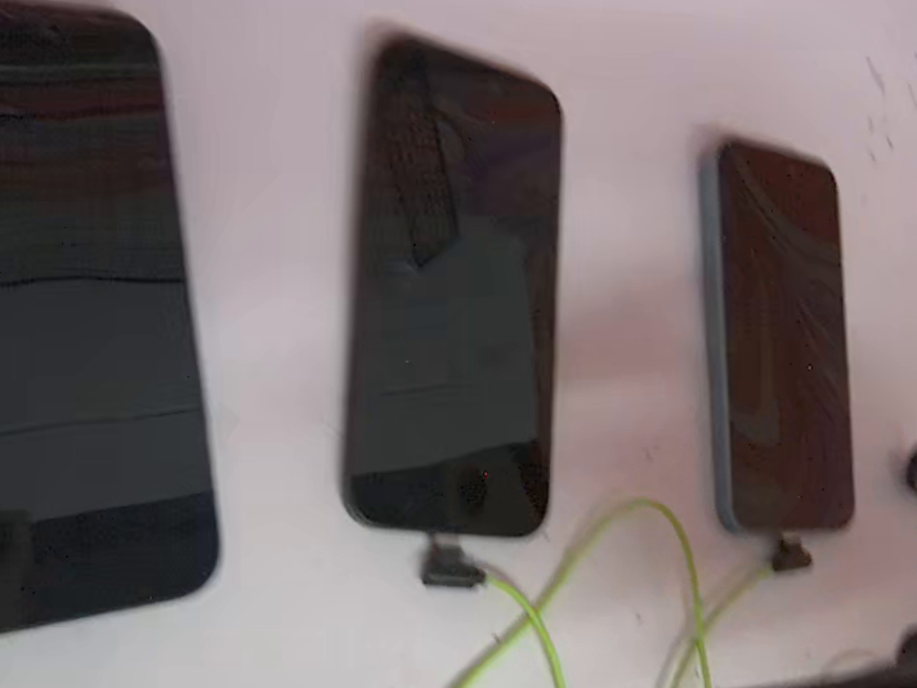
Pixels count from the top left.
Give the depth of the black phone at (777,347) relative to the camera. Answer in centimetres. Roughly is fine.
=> Depth: 34 centimetres.
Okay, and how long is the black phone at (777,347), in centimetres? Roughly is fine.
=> I'd put the black phone at (777,347) at 15 centimetres.
